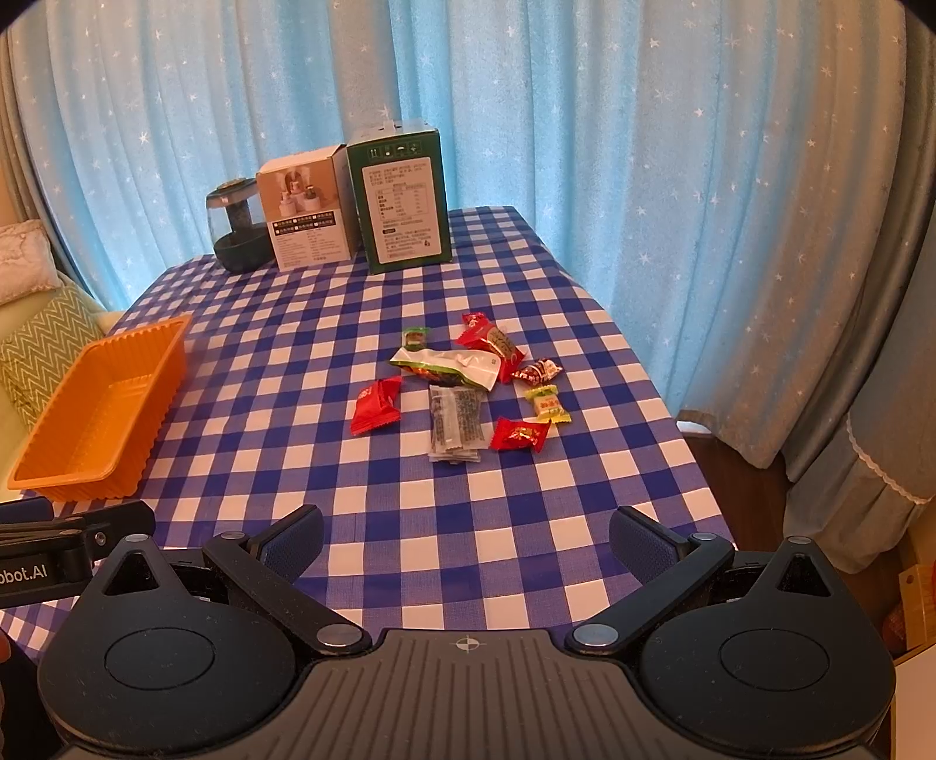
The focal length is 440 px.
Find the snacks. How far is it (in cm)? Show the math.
Position in the image: (463, 394)
Endpoints: (432, 424), (481, 424)
Span in pixels = 481 - 432 = 49 px
Real span: about 4.2 cm
Depth = focal length * real span / span in pixels = 440 * 4.2 / 49 = 37.7 cm
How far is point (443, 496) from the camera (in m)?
0.345
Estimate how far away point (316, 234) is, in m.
0.652
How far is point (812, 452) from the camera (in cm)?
100.6
